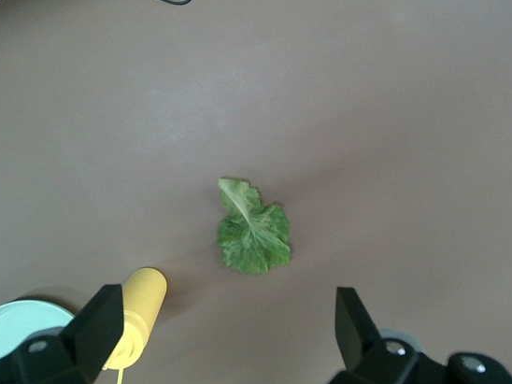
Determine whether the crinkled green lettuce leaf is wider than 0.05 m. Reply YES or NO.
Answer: YES
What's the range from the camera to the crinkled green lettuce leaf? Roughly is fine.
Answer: approximately 0.56 m
